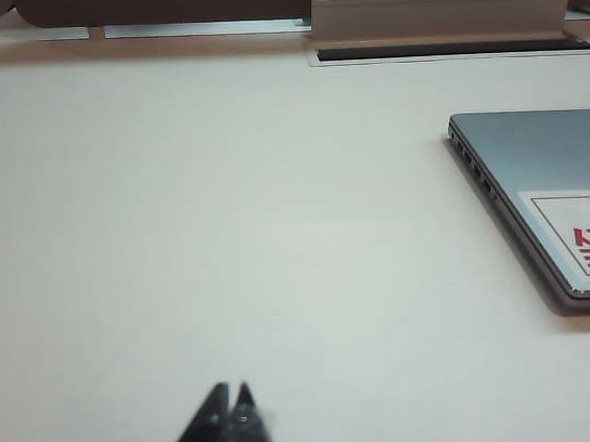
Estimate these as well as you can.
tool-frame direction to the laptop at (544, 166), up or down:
down
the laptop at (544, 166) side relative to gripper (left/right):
right
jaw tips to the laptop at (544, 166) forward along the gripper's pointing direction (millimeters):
281
